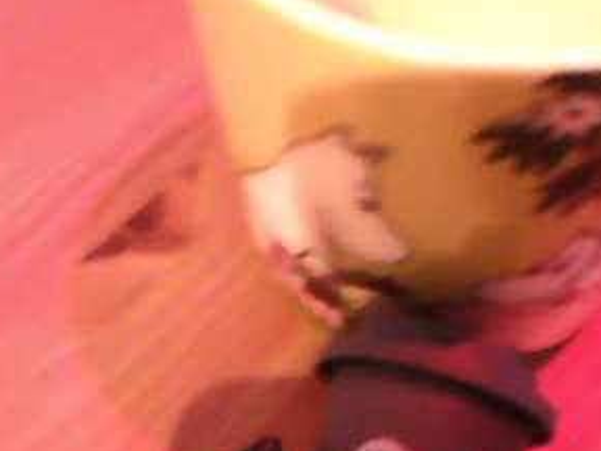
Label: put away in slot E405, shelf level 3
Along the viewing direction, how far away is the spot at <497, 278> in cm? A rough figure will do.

13

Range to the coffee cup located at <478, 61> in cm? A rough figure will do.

10

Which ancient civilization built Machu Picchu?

The Inca built Machu Picchu in the Andes of what is now Peru.

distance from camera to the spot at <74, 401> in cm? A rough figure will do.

16

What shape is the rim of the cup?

Rounded

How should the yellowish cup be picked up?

Grip it gently and keep it upright in case there is something inside.

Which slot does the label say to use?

E405

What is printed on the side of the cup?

A pale cartoon-like figure and dark shapes

